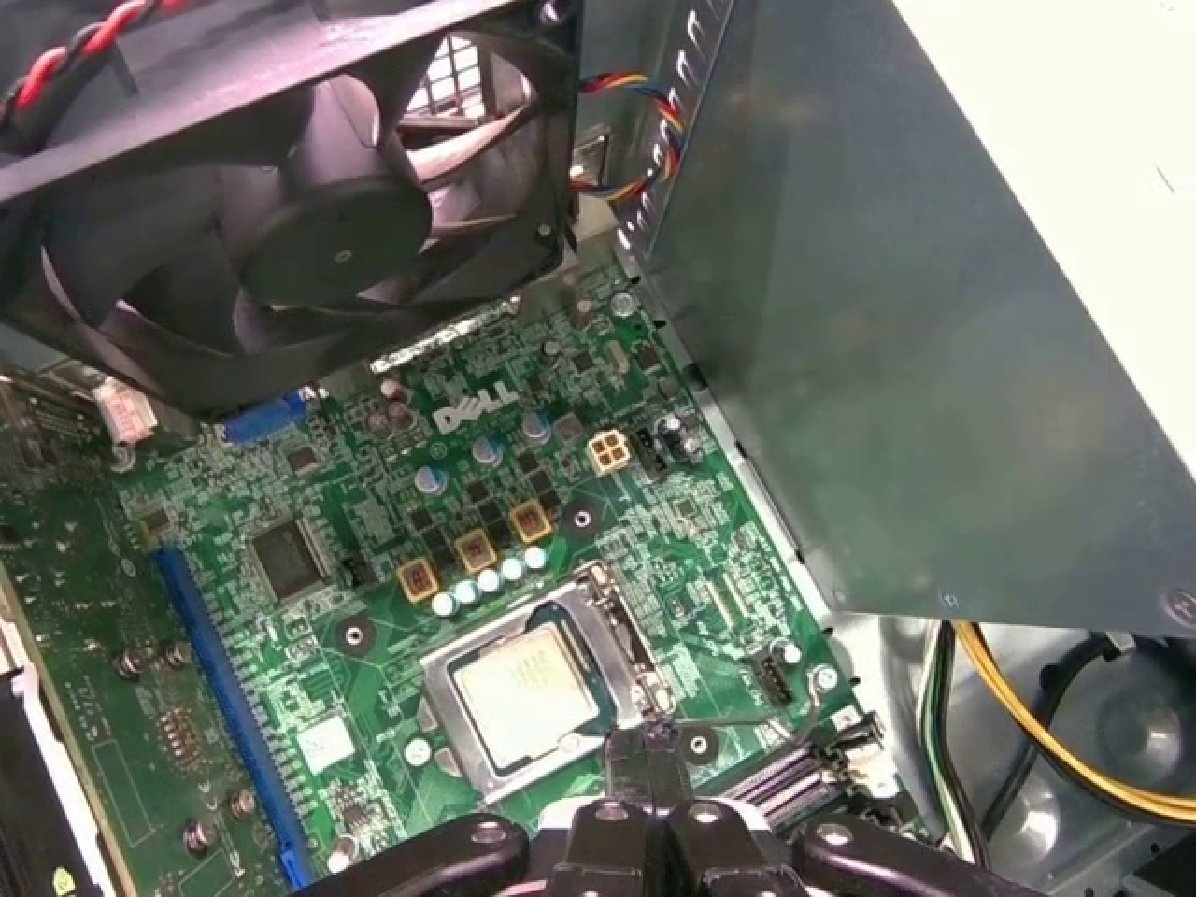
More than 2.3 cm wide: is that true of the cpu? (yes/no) yes
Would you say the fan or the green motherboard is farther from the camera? It's the green motherboard.
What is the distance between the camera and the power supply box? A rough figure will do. Around 13 cm.
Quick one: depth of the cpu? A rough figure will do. Estimated at 21 cm.
